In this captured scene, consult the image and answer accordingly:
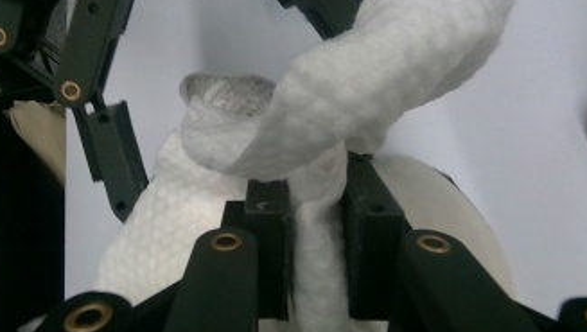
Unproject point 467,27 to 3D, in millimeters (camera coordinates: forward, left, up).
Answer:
(67, -30, 24)

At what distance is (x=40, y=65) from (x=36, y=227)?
0.775 feet

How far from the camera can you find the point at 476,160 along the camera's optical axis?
260mm

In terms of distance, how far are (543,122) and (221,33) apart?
0.764 feet

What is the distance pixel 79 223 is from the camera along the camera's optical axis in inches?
8.86

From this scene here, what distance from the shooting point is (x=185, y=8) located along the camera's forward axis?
290 mm

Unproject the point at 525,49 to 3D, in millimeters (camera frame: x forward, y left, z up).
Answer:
(296, -171, 87)

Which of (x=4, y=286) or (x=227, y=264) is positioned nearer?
(x=227, y=264)

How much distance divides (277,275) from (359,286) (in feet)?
0.05

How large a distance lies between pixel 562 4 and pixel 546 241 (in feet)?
0.65

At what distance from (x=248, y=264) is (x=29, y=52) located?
9.7 cm

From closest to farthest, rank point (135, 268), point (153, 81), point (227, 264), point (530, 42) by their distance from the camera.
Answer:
point (227, 264) < point (135, 268) < point (153, 81) < point (530, 42)

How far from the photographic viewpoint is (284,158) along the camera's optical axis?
0.08 meters

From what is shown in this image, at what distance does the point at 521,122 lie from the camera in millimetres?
273

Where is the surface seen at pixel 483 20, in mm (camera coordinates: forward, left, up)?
(69, -33, 25)

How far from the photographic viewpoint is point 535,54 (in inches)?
11.62

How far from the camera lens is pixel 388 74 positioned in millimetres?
67

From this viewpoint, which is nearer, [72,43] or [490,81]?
[72,43]

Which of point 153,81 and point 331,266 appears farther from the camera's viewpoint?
point 153,81

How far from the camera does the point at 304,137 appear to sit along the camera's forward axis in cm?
7.4

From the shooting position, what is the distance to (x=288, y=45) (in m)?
0.28

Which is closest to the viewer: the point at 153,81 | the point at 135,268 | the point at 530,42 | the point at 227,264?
the point at 227,264

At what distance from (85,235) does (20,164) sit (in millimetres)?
142
